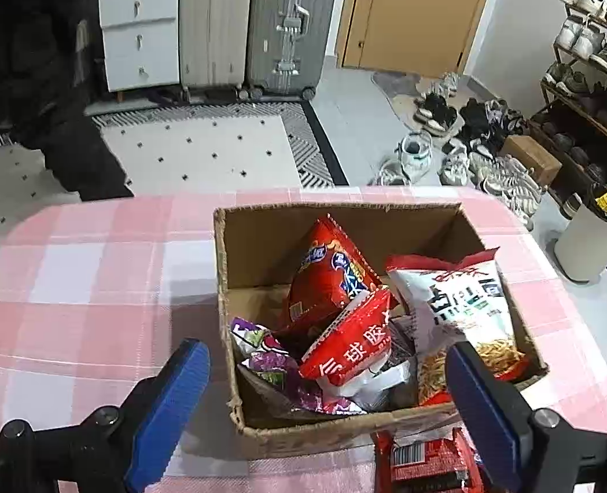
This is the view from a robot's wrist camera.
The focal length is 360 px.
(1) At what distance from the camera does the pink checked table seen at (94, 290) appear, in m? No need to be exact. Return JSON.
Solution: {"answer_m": 0.37}
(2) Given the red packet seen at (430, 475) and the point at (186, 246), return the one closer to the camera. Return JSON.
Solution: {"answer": "red packet seen at (430, 475)"}
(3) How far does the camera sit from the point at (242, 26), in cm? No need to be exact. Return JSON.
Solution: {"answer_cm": 150}
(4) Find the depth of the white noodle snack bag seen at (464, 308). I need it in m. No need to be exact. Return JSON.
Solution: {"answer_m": 0.22}
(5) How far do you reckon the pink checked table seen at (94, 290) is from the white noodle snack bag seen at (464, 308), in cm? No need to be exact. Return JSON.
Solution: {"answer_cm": 39}
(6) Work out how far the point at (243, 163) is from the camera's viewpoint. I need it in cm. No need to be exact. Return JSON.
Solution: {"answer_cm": 151}
